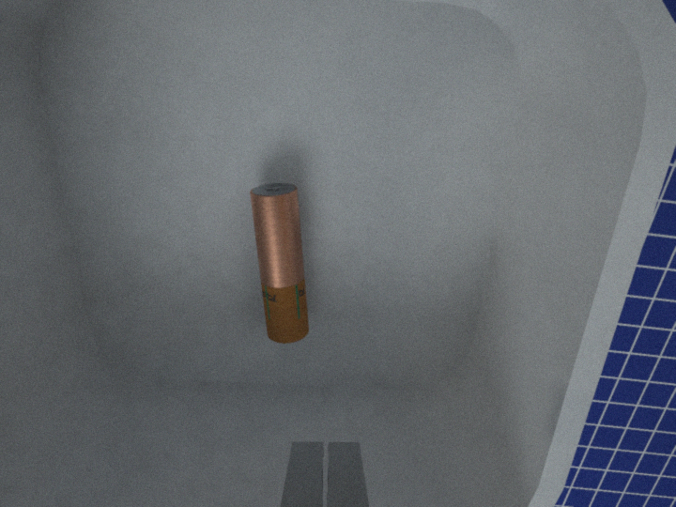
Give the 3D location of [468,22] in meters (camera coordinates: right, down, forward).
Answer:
(0.046, -0.082, 0.171)

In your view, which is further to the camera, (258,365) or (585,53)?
(258,365)

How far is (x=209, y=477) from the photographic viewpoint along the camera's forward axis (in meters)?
0.18

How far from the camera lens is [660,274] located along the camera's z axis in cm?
21.3

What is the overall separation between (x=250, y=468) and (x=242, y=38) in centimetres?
16.2

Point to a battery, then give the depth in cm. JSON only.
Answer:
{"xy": [281, 261], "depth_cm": 18.9}

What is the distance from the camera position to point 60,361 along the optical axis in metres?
0.20

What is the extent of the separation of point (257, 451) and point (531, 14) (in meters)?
0.18

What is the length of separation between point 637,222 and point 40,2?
0.623ft

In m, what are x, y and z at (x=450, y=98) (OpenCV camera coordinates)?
(0.042, -0.058, 0.181)

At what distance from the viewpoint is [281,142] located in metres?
0.19

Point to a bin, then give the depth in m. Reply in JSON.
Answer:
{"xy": [411, 233], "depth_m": 0.203}

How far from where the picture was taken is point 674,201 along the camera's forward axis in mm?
200

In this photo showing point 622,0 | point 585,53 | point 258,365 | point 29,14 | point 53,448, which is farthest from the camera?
point 258,365

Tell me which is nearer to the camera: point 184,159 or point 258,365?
point 184,159

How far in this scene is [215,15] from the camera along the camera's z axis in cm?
17.1

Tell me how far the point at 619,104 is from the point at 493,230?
0.09 meters

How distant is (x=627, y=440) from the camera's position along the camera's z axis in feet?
0.83

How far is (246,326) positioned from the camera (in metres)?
0.22
